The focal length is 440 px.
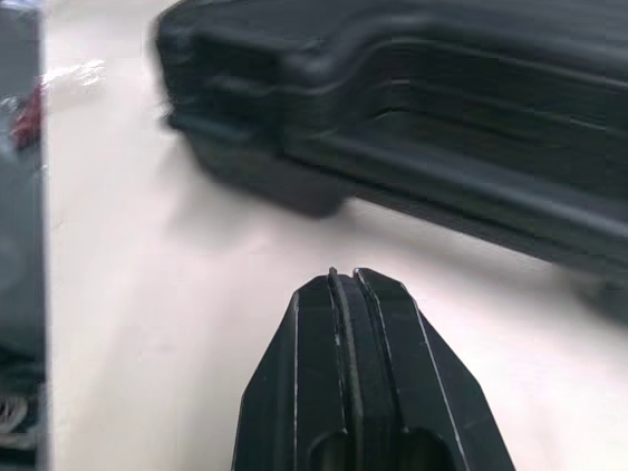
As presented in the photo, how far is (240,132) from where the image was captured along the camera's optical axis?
143 millimetres

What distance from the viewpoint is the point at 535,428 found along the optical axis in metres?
0.111

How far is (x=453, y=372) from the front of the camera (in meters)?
0.063

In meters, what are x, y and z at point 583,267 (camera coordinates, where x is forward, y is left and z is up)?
(0.116, -0.072, -0.009)

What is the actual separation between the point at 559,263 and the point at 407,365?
0.079 metres

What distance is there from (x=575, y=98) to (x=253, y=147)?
0.320 ft

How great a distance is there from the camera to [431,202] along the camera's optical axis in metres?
0.127

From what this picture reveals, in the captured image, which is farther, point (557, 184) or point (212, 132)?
point (212, 132)

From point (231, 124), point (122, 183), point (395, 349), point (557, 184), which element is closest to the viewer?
point (395, 349)

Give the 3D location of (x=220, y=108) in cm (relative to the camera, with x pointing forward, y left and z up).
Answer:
(14.8, 3.2, 4.2)

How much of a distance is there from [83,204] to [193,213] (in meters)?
0.049

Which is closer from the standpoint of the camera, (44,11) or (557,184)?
(557,184)

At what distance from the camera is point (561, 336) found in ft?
0.413

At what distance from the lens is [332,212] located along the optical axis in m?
0.161

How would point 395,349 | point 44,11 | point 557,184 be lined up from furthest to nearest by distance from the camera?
point 44,11
point 557,184
point 395,349

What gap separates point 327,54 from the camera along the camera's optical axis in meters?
0.126

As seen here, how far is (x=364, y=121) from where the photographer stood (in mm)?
143

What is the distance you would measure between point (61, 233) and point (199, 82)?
83 mm

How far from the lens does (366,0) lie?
0.465ft

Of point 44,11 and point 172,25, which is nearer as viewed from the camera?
point 172,25

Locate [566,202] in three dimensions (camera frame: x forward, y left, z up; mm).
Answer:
(111, -64, 8)

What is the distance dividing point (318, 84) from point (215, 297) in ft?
0.247
